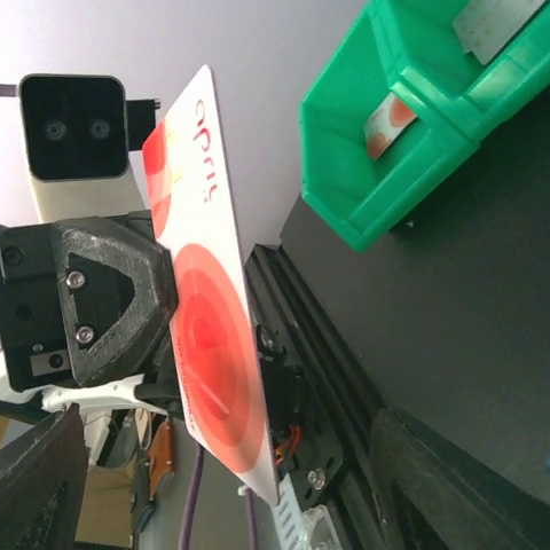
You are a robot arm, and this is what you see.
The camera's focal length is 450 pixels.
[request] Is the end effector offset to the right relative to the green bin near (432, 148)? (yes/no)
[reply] No
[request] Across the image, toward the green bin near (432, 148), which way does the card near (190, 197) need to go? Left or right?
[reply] Right
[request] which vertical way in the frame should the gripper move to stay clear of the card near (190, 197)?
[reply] Down
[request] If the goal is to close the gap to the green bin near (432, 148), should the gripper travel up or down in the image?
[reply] Up
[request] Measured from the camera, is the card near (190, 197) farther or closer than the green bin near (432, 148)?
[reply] Closer
